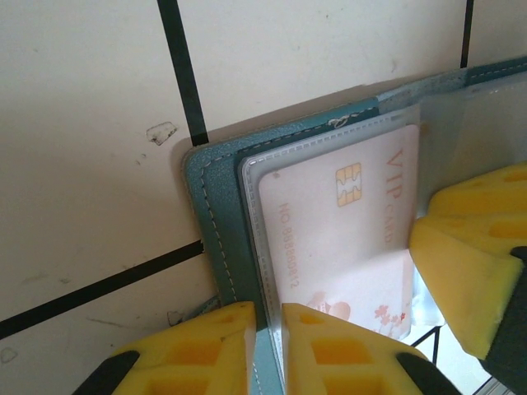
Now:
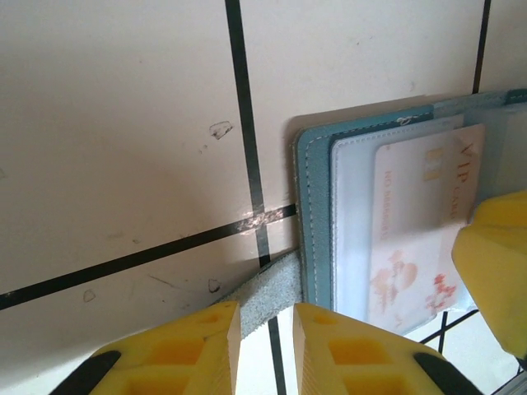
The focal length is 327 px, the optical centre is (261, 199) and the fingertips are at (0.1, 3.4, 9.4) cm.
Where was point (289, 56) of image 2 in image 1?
[242, 35]
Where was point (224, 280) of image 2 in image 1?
[186, 310]
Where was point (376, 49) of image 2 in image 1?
[350, 23]
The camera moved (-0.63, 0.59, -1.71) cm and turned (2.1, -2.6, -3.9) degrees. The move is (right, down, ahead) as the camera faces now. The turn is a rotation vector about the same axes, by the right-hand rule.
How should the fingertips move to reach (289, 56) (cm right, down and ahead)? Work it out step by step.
Match in image 1: (242, 35)
Lens distortion: small
Corrected for the turn = (242, 35) rotated by (-2.1, 2.6, 3.9) degrees = (268, 49)
Disparity in x = 268 - 289 = -21 px
Pixels from centre = 268 - 261 = 7 px
Depth = (focal length * move right - pixels from centre * move ahead) / disparity = (327 * (-0.63) - 7 * (-1.71)) / (-21) = (-206.01 - (-11.97)) / (-21) = -194.04 / (-21) = 9.2 cm
Right of the camera = (x - centre x) * depth / focal length = (289 - 261) * 9.2 / 327 = 0.8 cm
Down from the camera = (y - centre y) * depth / focal length = (56 - 199) * 9.2 / 327 = -4.0 cm
Offset = (right, down, depth) - fingertips = (0.8, -4.0, 9.2) - (0.1, 3.4, 9.4) = (0.7, -7.4, -0.2) cm
Between the fingers? no
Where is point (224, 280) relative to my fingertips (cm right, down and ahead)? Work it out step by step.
Match in image 1: (186, 310)
Lens distortion: small
Corrected for the turn = (186, 310) rotated by (-2.1, 2.6, 3.9) degrees = (193, 317)
Disparity in y = 317 - 280 = 37 px
Pixels from centre = 317 - 199 = 118 px
Depth = (focal length * move down - pixels from centre * move ahead) / disparity = (327 * 0.59 - 118 * (-1.71)) / 37 = (192.93 - (-201.78)) / 37 = 394.71 / 37 = 10.7 cm
Right of the camera = (x - centre x) * depth / focal length = (224 - 261) * 10.7 / 327 = -1.2 cm
Down from the camera = (y - centre y) * depth / focal length = (280 - 199) * 10.7 / 327 = 2.7 cm
Offset = (right, down, depth) - fingertips = (-1.2, 2.7, 10.7) - (0.1, 3.4, 9.4) = (-1.3, -0.7, 1.3) cm
Between the fingers? no
